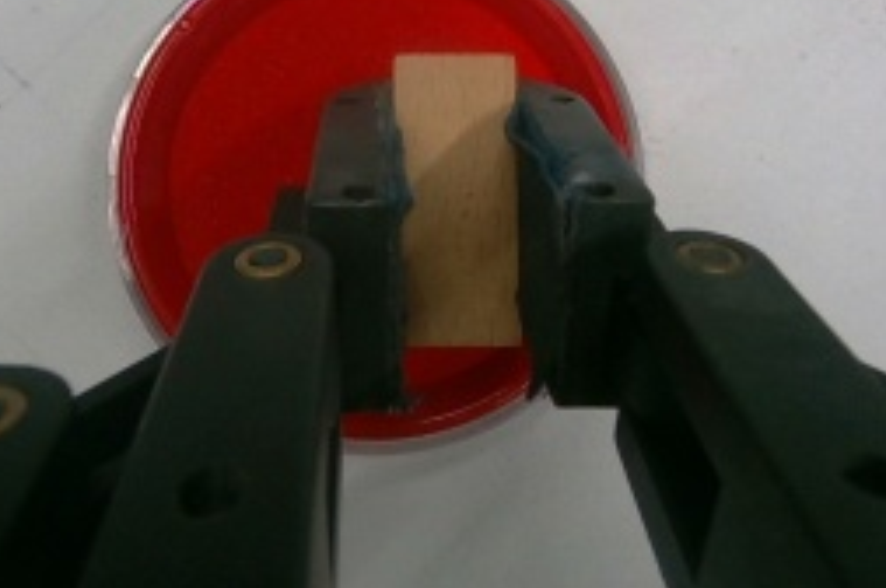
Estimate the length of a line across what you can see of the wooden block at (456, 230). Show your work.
True size ≈ 3.8 cm
Endpoints: (454, 57), (458, 344)
Apparent size = sqrt((458 - 454)^2 + (344 - 57)^2) = 287 px
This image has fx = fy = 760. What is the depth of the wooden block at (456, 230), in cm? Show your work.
Depth = focal length * true size / apparent size = 760 * 3.8 / 287 = 10.1 cm
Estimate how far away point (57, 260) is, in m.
0.124
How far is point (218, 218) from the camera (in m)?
0.113
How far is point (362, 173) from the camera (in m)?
0.085
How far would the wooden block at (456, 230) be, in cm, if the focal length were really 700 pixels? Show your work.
Depth = focal length * true size / apparent size = 700 * 3.8 / 287 = 9.3 cm
